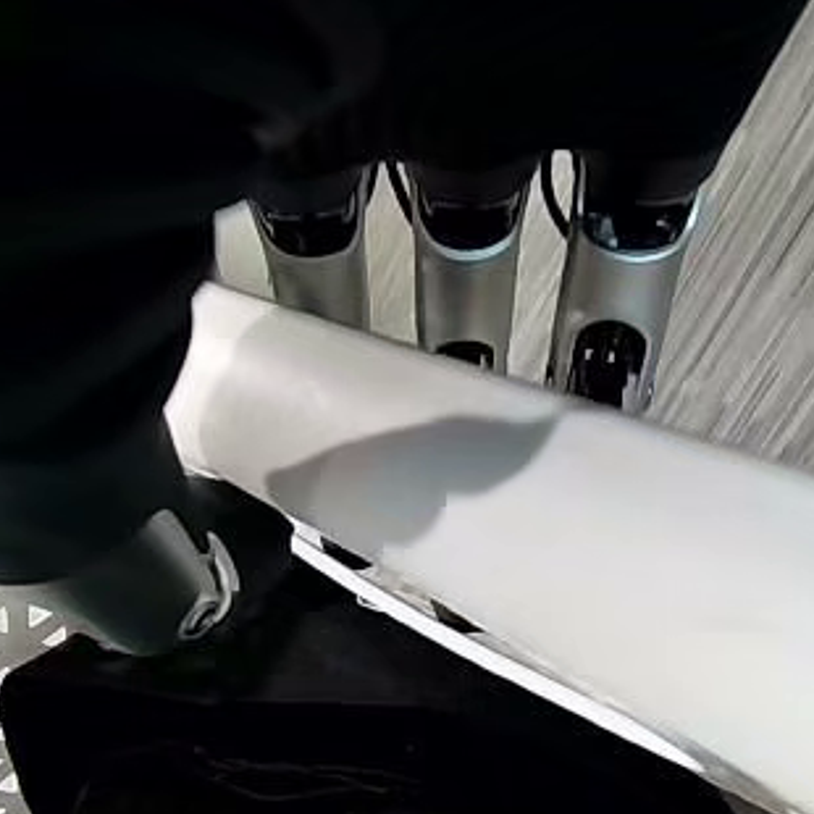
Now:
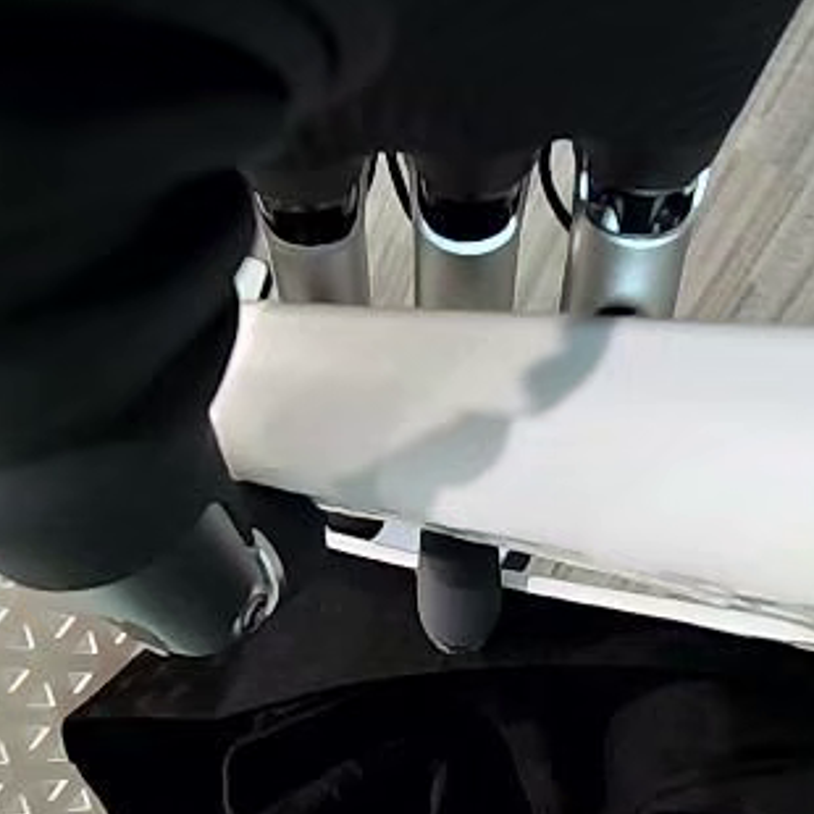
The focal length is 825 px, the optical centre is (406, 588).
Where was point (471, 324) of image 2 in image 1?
moved
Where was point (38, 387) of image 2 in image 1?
on the gripper
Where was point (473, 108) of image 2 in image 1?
on the gripper
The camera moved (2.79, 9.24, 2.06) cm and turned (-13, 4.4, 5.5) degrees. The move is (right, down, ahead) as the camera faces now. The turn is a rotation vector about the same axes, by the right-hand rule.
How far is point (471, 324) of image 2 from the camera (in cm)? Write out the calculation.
Same point in image 1: it moved, so can't triangulate
Estimated depth ≈ 10.1 cm
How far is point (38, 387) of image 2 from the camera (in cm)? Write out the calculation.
Same point in image 1: it moves with the camera, so can't triangulate
Estimated depth ≈ 6.0 cm
